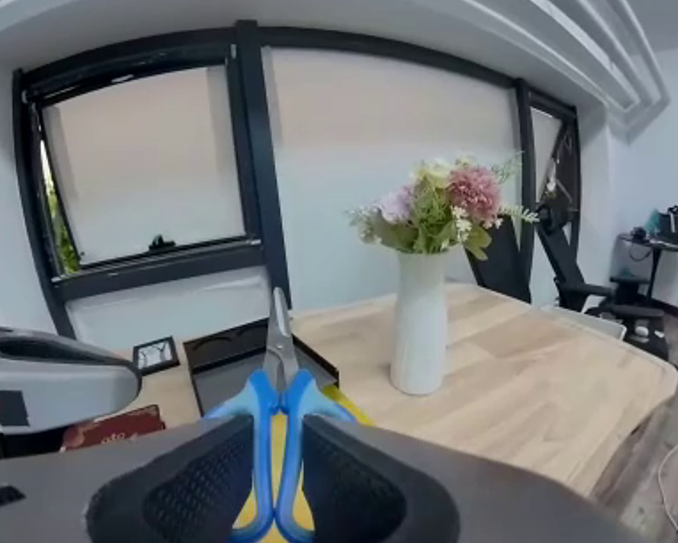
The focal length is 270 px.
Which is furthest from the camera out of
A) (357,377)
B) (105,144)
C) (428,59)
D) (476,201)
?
(428,59)

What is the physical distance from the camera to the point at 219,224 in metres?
1.090

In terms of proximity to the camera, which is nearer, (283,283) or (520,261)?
(283,283)

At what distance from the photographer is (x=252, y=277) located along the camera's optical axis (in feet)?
3.492

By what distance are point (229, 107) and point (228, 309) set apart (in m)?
0.838

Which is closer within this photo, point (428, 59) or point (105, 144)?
point (105, 144)

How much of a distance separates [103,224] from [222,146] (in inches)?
24.48

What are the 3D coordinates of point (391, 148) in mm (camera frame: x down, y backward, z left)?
(-578, -1235, -260)

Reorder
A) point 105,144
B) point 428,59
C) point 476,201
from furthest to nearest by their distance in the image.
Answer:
point 428,59 → point 105,144 → point 476,201

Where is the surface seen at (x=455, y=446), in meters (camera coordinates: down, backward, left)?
(0.234, -0.326, -0.169)

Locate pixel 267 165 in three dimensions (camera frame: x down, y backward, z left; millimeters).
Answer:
(-390, -922, 251)

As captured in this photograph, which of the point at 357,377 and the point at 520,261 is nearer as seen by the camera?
the point at 357,377

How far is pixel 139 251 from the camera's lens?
3.143 ft

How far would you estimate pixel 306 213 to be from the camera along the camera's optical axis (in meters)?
1.109

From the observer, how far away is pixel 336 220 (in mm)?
1173

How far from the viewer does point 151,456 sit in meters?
0.050

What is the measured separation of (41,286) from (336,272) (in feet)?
4.053

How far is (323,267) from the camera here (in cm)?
118.4

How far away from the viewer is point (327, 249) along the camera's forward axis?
1178 millimetres

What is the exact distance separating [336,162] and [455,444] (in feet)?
3.545

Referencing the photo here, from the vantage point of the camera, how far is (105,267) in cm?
80.0

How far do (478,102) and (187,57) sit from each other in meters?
1.553

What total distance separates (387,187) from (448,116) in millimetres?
586
